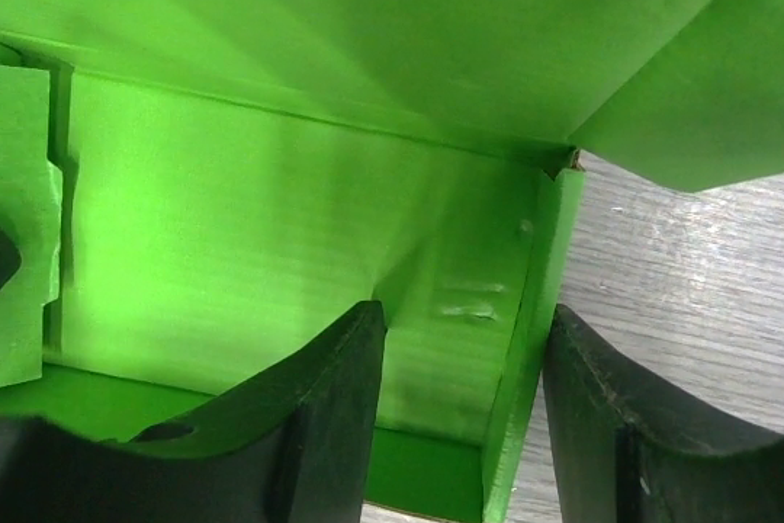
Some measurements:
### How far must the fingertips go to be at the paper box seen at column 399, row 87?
6.4 centimetres

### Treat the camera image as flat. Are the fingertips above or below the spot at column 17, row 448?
above

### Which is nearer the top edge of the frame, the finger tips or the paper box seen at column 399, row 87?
the paper box seen at column 399, row 87

